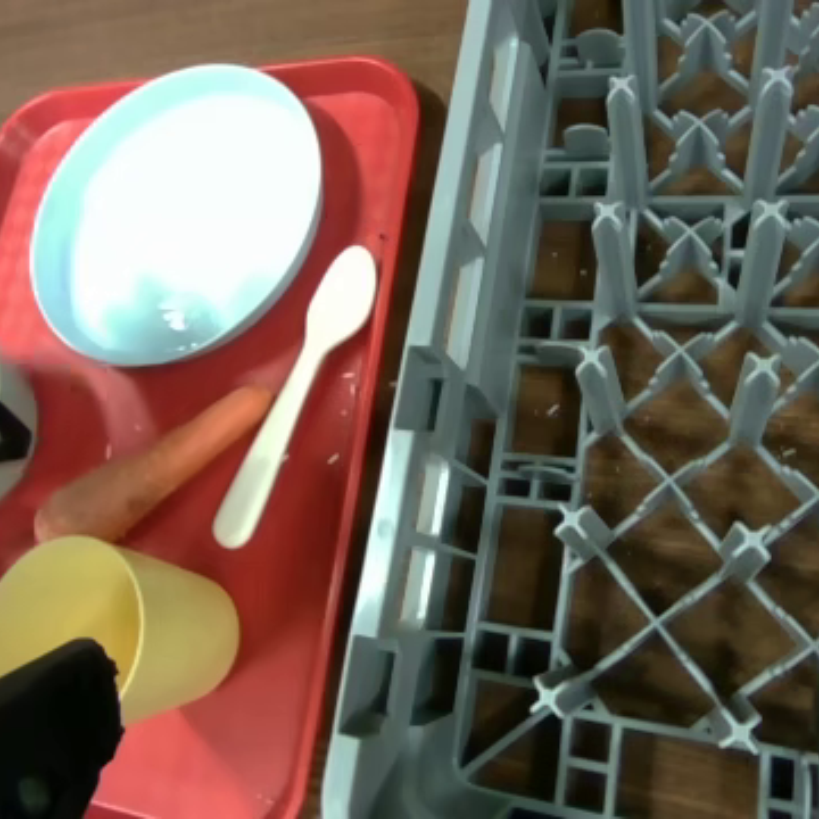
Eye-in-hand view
> Give the lateral move that would center the gripper on the red tray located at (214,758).
A: 112mm to the right
B: 112mm to the left
B
> How far would my fingertips travel in a straight line to get to the yellow cup?
A: 448mm
B: 265mm
C: 157mm
D: 93mm
B
> Sideways, where's the orange carrot compared to the fingertips?
A: 168mm to the left
B: 168mm to the right
A
> By how much should the gripper move forward to bring its tips level with the orange carrot?
A: 225mm
B: 488mm
A
> What left-right shift would put the TCP in line with the white spoon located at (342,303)?
A: 62mm to the right
B: 62mm to the left
B
